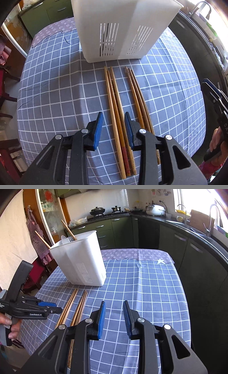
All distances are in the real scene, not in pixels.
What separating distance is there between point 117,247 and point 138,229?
64.5cm

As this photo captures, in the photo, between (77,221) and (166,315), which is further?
(77,221)

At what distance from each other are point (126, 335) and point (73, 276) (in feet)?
0.741

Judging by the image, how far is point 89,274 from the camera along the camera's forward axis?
0.777ft

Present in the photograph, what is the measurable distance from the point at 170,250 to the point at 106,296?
2.707ft

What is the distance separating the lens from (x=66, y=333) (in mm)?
62

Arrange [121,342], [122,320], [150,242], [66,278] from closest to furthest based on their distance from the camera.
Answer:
[121,342] < [122,320] < [66,278] < [150,242]

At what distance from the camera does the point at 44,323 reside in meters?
0.206

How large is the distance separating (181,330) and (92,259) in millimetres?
277

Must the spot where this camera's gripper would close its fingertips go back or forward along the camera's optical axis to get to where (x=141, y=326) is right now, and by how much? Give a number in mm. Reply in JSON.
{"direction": "back", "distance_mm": 58}

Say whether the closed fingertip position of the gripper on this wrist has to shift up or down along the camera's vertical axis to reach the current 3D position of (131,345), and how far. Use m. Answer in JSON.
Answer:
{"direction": "down", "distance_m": 0.097}

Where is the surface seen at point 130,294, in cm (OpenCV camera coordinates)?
(4.8, 3.2, 23.7)

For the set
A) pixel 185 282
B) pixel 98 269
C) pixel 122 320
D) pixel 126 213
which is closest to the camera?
pixel 122 320

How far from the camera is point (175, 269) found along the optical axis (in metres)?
0.269

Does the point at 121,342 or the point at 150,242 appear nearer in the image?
the point at 121,342

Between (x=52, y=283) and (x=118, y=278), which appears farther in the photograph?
(x=52, y=283)

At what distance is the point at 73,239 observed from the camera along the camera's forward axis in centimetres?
21.3

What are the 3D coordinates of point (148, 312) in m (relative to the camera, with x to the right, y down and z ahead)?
(0.086, 0.072, 0.193)

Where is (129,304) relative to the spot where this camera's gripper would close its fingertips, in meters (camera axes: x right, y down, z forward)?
(0.042, 0.018, 0.087)

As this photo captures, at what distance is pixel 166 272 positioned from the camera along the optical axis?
0.879 ft

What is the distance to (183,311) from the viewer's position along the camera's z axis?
16.7cm

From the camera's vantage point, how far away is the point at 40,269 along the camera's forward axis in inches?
41.87

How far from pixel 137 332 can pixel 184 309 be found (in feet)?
0.648

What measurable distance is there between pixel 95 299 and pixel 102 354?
154mm

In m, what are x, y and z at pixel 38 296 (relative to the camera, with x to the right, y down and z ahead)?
(-0.354, 0.065, 0.299)

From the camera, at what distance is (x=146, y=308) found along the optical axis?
0.665 ft

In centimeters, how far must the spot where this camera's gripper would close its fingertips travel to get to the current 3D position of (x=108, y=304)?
10.2
